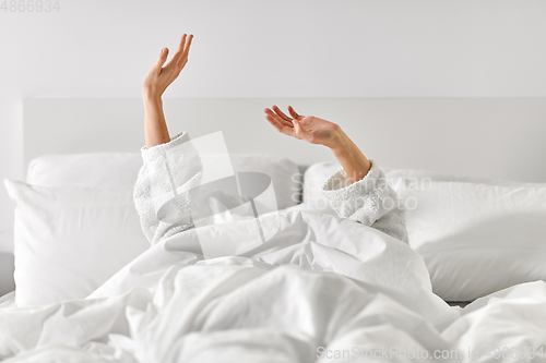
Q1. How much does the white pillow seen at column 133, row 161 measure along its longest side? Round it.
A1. 69 cm.

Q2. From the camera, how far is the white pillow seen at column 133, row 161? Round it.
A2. 195 cm.

